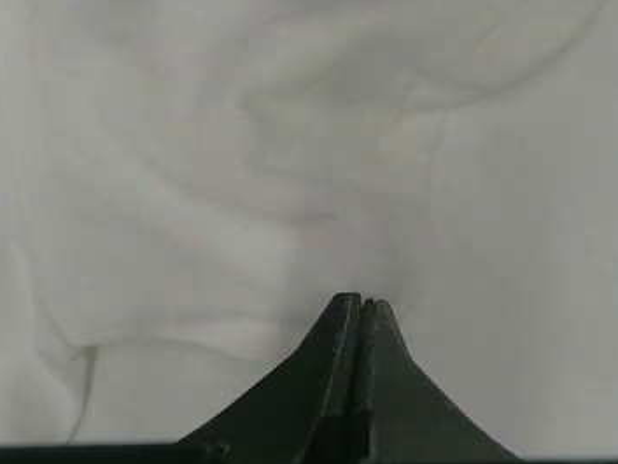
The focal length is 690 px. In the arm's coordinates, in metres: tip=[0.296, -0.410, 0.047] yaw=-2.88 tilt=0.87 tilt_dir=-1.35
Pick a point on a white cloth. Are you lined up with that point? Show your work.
White cloth: at (203, 53)
Going straight down, the gripper lands at: (361, 293)
Error right in the image: about -0.041 m
Error up in the image: about 0.063 m
Image right, in the arm's axes = (cos(yaw), sin(yaw)) = (cos(-2.88), sin(-2.88)) = (-0.966, -0.259)
Image up, in the arm's axes = (-sin(yaw), cos(yaw)) = (0.259, -0.966)
Move = error right * image right + error up * image up = -0.041 * (-0.966, -0.259) + 0.063 * (0.259, -0.966) = (0.056, -0.050) m
Target = tip + move = (0.296, -0.410) + (0.056, -0.050) = (0.352, -0.460) m
Length of the move = sqrt(0.056^2 + (-0.050)^2) = 0.075 m
Lined up (within 0.02 m)? 0.075 >= 0.02, so no
